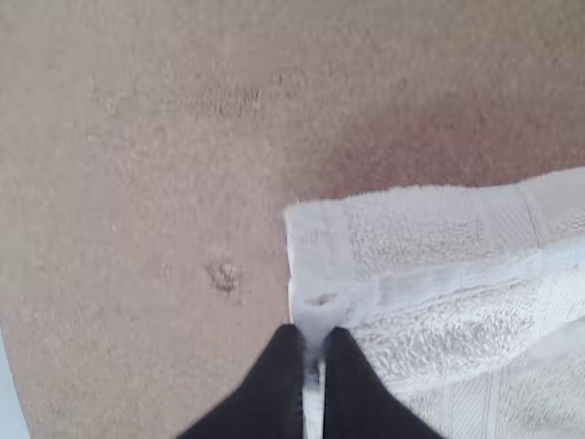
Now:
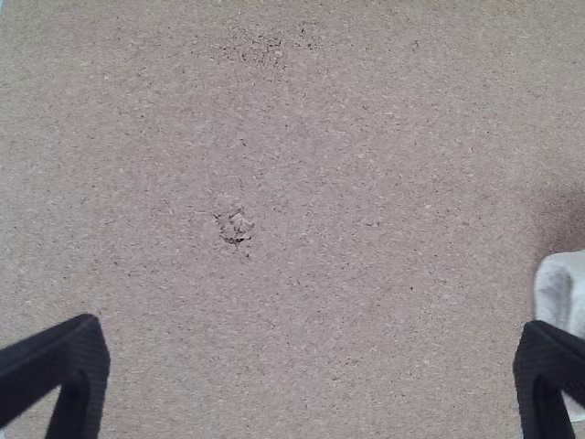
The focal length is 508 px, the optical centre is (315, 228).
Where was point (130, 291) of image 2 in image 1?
[137, 332]
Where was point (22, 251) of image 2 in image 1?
[39, 298]
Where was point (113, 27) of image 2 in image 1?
[94, 86]
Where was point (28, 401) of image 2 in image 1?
on the gripper
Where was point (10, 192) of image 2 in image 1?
[22, 246]
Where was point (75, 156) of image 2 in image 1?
[75, 215]
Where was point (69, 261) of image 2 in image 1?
[81, 307]
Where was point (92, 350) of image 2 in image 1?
on the gripper
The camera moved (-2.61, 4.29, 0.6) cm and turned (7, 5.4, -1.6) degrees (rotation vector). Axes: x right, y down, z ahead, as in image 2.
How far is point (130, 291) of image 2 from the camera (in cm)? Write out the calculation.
Match in image 1: (137, 332)
Lens distortion: too large to triangulate
Estimated depth: about 18.4 cm
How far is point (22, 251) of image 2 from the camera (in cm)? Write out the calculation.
Match in image 1: (39, 298)
Lens distortion: too large to triangulate
Estimated depth: about 17.7 cm
